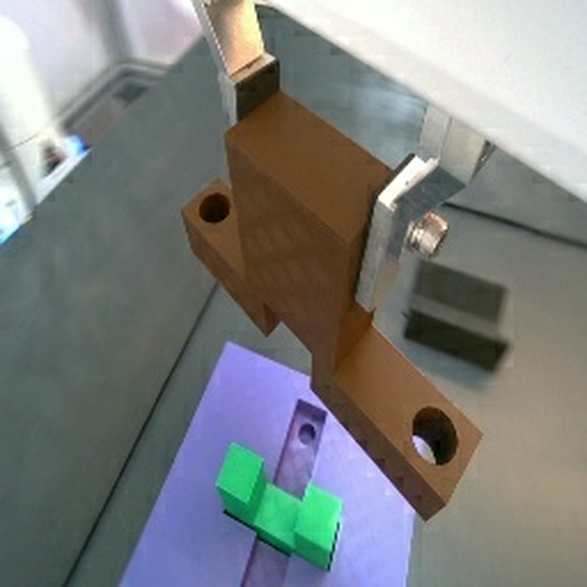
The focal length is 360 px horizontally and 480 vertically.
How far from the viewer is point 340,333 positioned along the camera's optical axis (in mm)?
158

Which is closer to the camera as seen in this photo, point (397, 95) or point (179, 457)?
point (179, 457)

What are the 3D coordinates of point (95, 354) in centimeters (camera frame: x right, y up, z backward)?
(-21.6, -4.9, -40.3)

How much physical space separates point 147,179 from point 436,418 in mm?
429

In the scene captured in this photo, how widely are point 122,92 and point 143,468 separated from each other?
0.73 m

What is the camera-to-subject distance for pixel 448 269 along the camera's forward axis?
497 mm

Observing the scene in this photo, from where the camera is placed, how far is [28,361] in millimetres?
357

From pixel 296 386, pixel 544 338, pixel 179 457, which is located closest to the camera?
pixel 179 457

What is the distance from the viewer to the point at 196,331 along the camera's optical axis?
0.50 m

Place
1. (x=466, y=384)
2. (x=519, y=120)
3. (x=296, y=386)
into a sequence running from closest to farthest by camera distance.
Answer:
(x=519, y=120)
(x=296, y=386)
(x=466, y=384)

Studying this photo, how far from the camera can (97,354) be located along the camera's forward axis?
0.41 m

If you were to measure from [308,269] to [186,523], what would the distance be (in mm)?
270

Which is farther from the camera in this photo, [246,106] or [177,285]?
[177,285]

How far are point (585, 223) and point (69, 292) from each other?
28.79 inches

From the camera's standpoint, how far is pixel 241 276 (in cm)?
21.3

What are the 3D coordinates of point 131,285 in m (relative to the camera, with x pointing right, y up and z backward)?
(-0.192, 0.010, -0.445)

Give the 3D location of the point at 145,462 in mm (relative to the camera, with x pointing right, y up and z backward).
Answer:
(-164, -144, -414)

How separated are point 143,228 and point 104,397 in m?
0.17

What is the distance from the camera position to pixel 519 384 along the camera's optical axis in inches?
17.79

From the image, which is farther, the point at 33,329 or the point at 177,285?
the point at 177,285

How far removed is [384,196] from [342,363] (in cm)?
8.9

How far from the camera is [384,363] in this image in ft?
0.61

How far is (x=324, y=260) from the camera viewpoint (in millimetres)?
134
